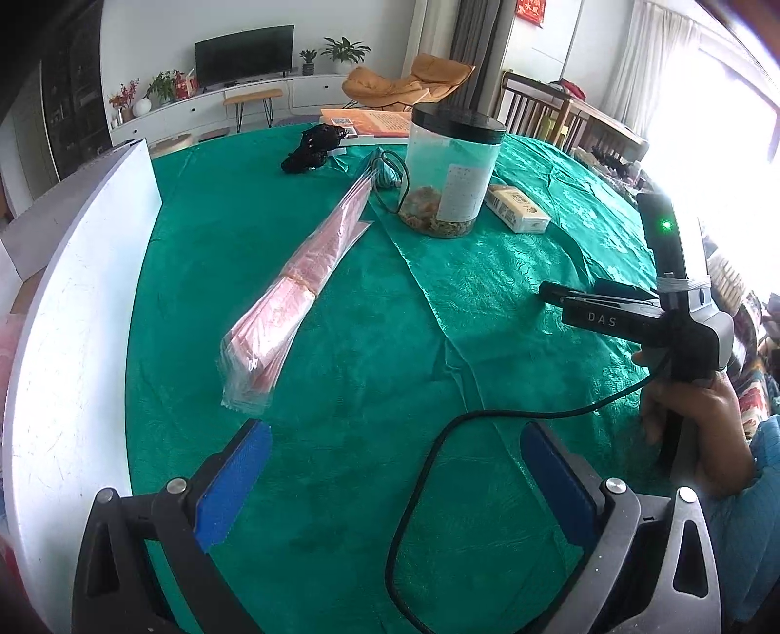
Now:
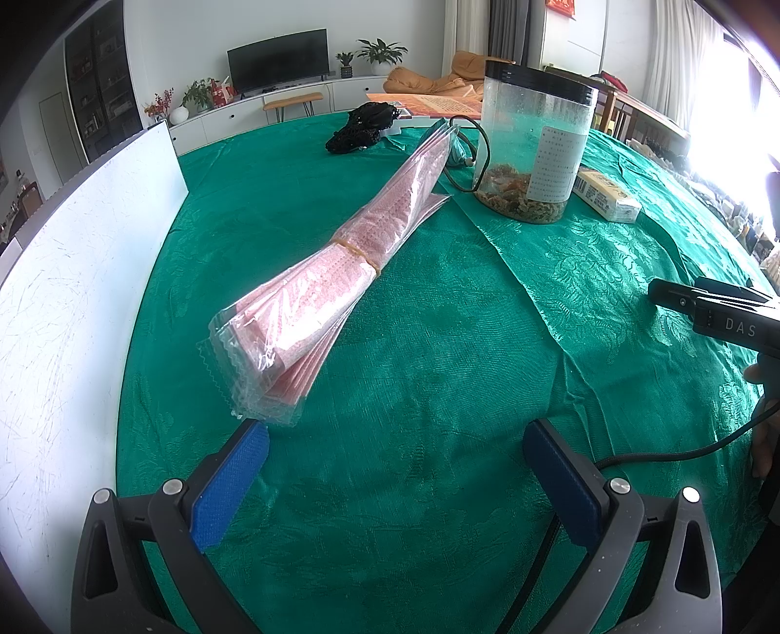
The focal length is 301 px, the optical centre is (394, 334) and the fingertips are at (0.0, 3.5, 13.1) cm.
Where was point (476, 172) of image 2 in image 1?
[400, 197]
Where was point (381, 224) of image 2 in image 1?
[318, 259]
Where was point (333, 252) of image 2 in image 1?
[285, 284]
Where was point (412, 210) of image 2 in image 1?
[339, 247]
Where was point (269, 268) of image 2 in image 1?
[238, 276]
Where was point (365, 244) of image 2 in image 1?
[307, 276]
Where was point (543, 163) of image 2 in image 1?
[449, 192]
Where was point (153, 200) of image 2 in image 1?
[138, 215]
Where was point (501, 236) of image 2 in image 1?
[413, 251]
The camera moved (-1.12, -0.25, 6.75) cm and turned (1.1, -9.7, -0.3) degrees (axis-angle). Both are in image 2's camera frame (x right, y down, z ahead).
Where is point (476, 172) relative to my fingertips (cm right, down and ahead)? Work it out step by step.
Same point in image 1: (400, 197)
Lens distortion: too large to triangulate
Depth by eye ≈ 21.0 cm
Right of the camera ≈ 6.6 cm
Down from the camera ≈ -13.0 cm
Offset = (right, down, depth) − fingertips = (6.6, -13.0, 21.0) − (0.0, 3.5, 13.1) = (6.6, -16.5, 7.9) cm
If I closed now, would that point be between the fingertips? no
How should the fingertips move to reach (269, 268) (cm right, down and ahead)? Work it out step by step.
Same point in image 1: (238, 276)
Lens distortion: too large to triangulate
Depth by eye ≈ 16.9 cm
Right of the camera ≈ -7.6 cm
Down from the camera ≈ -4.0 cm
Offset = (right, down, depth) − fingertips = (-7.6, -4.0, 16.9) − (0.0, 3.5, 13.1) = (-7.6, -7.5, 3.8) cm
If I closed now, would that point be between the fingertips? no
